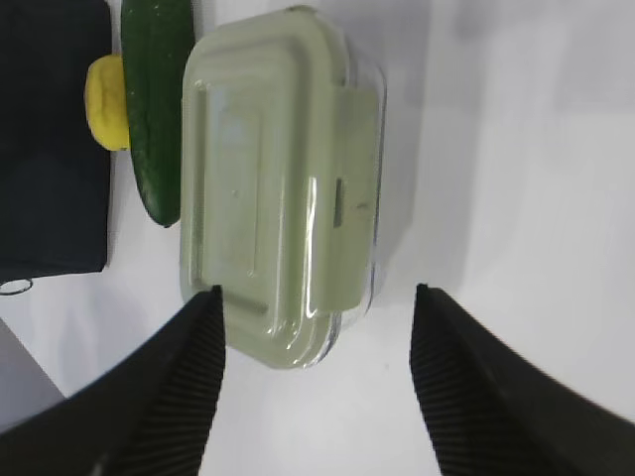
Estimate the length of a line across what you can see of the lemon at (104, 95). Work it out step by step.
True size: about 6.5 cm
Opposite edges: (101, 57), (110, 149)
Size in pixels = sqrt((110 - 101)^2 + (149 - 57)^2) = 92 px
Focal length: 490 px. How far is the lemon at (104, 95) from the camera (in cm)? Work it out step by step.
Depth = focal length * true size / size in pixels = 490 * 6.5 / 92 = 34.6 cm
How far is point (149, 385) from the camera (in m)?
0.078
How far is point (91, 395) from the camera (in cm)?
7.5
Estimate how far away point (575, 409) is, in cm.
7.0
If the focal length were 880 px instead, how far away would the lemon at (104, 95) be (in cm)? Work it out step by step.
Depth = focal length * true size / size in pixels = 880 * 6.5 / 92 = 62.2 cm
